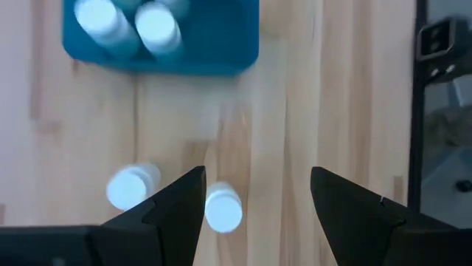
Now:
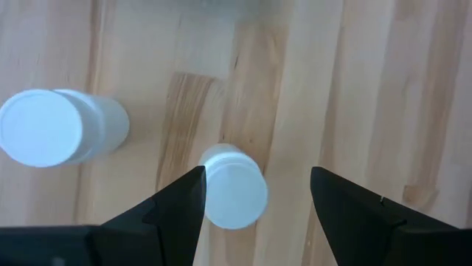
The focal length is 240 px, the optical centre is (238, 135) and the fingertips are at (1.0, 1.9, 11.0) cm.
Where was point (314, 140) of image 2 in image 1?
[278, 173]
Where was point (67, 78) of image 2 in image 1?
[123, 155]
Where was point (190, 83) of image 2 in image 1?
[195, 147]
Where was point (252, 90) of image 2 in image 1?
[233, 144]
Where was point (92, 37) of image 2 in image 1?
[135, 129]
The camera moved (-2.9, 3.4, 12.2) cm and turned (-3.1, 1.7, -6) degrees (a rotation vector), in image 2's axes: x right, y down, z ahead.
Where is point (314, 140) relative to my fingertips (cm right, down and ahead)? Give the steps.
Same point in image 1: (278, 173)
Lens distortion: small
Corrected for the turn = (278, 173) rotated by (3.1, -1.7, 6) degrees = (267, 163)
Disparity in x = 267 − 314 = -47 px
Pixels from centre = 267 − 238 = 29 px
Depth = (focal length × move right − pixels from centre × move ahead) / disparity = (240 × (-2.9) − 29 × 12.2) / (-47) = (-696 − 353.8) / (-47) = -1049.8 / (-47) = 22.3 cm
Right of the camera = (x − centre x) × depth / focal length = (314 − 238) × 22.3 / 240 = 7.1 cm
Down from the camera = (y − centre y) × depth / focal length = (140 − 135) × 22.3 / 240 = 0.5 cm
From the fingertips = (right, down, depth) − fingertips = (7.1, 0.5, 22.3) − (1.0, 1.9, 11.0) = (6.1, -1.4, 11.3) cm
Between the fingers? no
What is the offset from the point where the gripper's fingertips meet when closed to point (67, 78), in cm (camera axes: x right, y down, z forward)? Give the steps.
Same point in image 1: (123, 155)
Lens distortion: small
Corrected for the turn = (123, 155) rotated by (3.1, -1.7, 6) degrees = (114, 130)
Disparity in y = 130 − 78 = 52 px
Pixels from centre = 130 − 135 = -5 px
Depth = (focal length × move down − pixels from centre × move ahead) / disparity = (240 × 3.4 − (-5) × 12.2) / 52 = (816 − (-61)) / 52 = 877 / 52 = 16.9 cm
Right of the camera ≈ -12.2 cm
Down from the camera ≈ -4.0 cm
From the fingertips = (right, down, depth) − fingertips = (-12.2, -4.0, 16.9) − (1.0, 1.9, 11.0) = (-13.2, -5.9, 5.9) cm
Between the fingers? no
